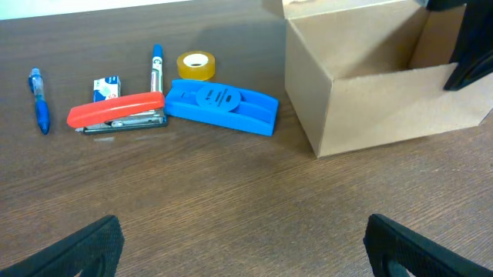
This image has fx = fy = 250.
Using only one horizontal arrow key, which one, left or right, walks a crosshair from the blue pen seen at <35, 80> onto the yellow tape roll seen at <196, 61>?
Right.

To push the yellow tape roll seen at <196, 61> toward the blue pen seen at <35, 80>, which side of the yellow tape roll seen at <196, 61> does my hand go on, left or right, from the camera's view?
Right.

